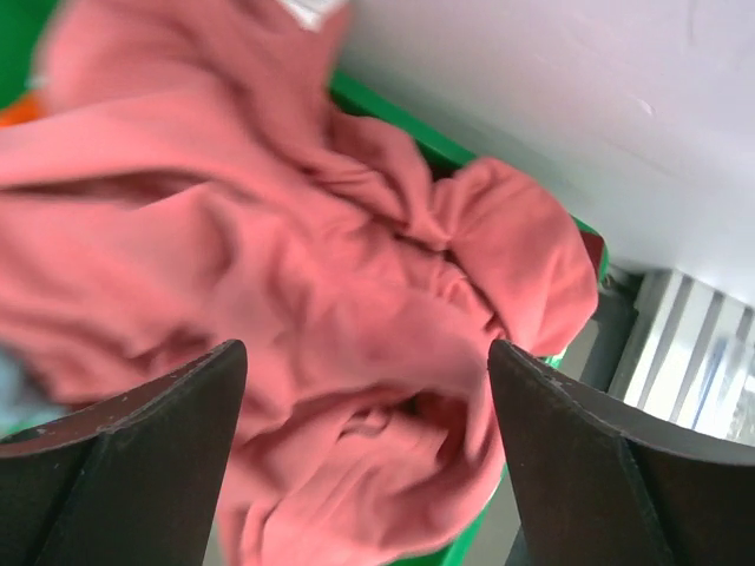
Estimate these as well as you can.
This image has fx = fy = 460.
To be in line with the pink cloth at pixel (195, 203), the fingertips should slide 7 centimeters left.
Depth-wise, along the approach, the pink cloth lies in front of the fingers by 6 centimeters.
